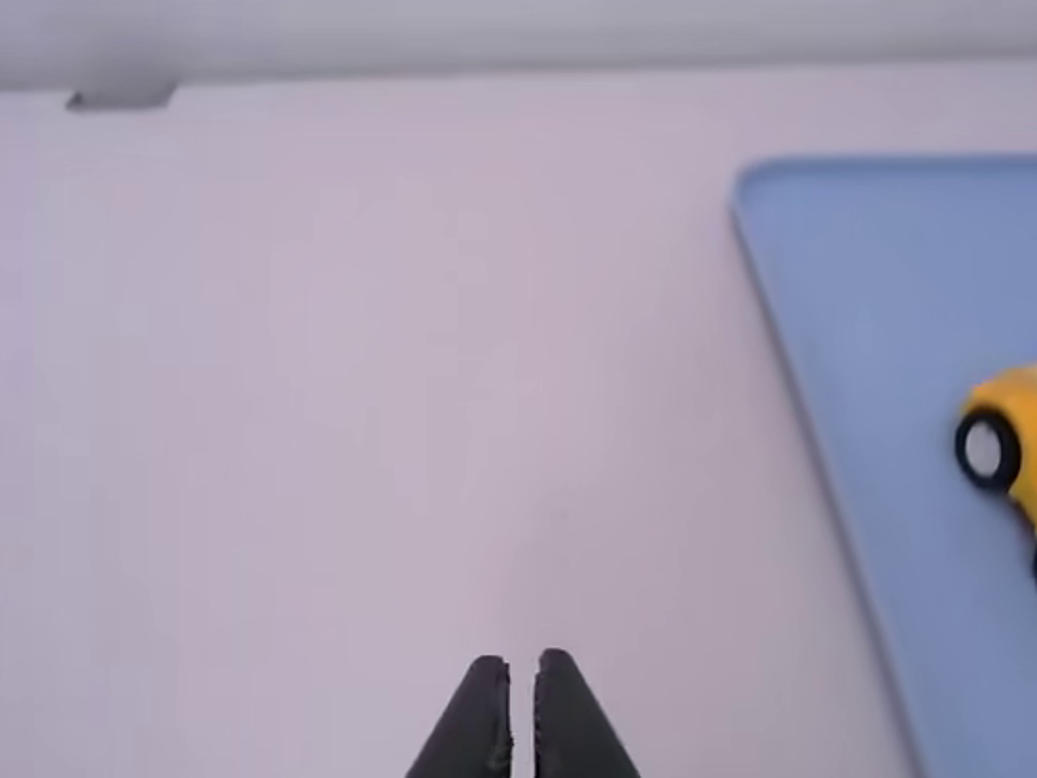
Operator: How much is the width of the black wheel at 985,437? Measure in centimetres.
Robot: 2.2 cm
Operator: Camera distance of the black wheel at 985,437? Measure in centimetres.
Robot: 25.0 cm
